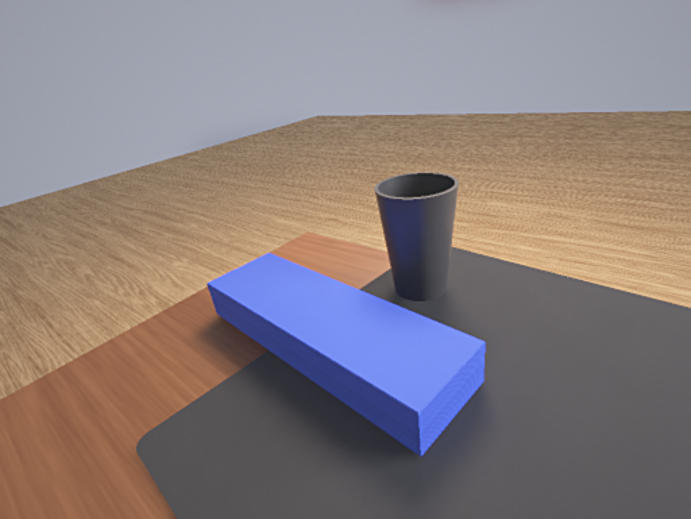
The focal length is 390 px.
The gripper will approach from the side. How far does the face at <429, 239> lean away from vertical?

roughly 6°

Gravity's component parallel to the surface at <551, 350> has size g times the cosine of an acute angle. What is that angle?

roughly 90°

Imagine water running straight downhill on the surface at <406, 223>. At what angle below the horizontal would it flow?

roughly 84°

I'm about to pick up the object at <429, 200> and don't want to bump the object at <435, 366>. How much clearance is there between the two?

roughly 4.7 cm

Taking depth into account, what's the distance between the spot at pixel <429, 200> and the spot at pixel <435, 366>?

roughly 13.0 cm

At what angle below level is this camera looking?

roughly 28°

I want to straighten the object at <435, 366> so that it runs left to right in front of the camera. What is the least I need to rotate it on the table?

roughly 45°

